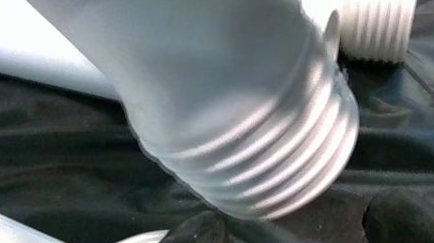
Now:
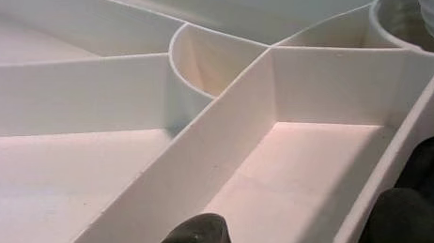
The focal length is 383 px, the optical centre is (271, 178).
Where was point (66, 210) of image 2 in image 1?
out of view
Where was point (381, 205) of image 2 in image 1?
on the gripper
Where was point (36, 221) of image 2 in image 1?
out of view
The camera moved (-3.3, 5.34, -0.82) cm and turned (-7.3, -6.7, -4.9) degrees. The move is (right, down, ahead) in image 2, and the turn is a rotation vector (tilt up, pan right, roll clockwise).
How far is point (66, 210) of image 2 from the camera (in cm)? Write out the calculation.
Same point in image 1: out of view, so can't triangulate
Depth by eye ≈ 15.9 cm
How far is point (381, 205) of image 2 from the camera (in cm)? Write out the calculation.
Same point in image 1: it moves with the camera, so can't triangulate
Depth by eye ≈ 9.3 cm
